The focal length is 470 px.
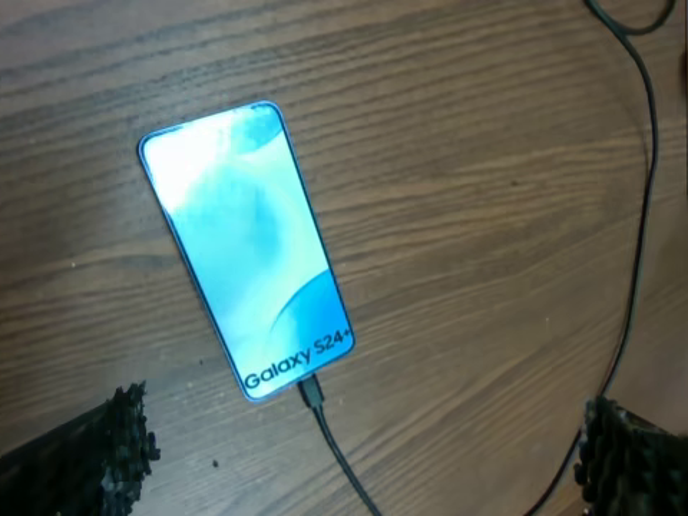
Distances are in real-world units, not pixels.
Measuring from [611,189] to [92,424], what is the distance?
434 millimetres

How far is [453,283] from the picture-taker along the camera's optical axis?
337 mm

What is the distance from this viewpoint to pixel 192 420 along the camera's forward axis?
10.59 inches

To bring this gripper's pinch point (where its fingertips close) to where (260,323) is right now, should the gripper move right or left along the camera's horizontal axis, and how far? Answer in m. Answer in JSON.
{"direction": "left", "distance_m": 0.052}

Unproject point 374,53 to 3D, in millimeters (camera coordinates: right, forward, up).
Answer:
(19, 284, 125)

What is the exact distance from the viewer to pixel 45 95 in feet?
0.71

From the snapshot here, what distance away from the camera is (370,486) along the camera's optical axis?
0.33 meters

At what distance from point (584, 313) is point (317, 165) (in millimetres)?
287

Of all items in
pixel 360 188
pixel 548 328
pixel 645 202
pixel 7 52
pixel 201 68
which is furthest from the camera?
pixel 645 202

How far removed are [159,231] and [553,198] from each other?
0.30 meters

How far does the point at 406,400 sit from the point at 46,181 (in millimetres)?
256

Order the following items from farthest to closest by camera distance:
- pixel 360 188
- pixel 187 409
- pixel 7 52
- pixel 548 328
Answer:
pixel 548 328, pixel 360 188, pixel 187 409, pixel 7 52

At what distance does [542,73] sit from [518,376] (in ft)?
0.80

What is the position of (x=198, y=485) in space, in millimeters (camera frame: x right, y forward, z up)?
(-85, 276, -133)

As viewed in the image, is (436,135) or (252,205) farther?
(436,135)

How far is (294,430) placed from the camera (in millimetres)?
298

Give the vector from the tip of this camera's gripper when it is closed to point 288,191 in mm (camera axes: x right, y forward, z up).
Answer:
(-35, 169, 71)

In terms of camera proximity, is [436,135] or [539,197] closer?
[436,135]

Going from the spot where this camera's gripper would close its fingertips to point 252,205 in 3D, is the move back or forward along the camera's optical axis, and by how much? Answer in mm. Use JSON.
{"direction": "forward", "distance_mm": 162}

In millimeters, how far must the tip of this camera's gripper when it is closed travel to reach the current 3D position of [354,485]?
261

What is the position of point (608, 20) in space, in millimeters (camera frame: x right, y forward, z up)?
(215, 363, 193)

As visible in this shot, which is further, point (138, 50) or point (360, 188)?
point (360, 188)

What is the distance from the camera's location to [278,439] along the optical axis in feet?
0.97

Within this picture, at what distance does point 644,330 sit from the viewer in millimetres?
456

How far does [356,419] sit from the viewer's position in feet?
1.04

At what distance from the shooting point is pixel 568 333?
402mm
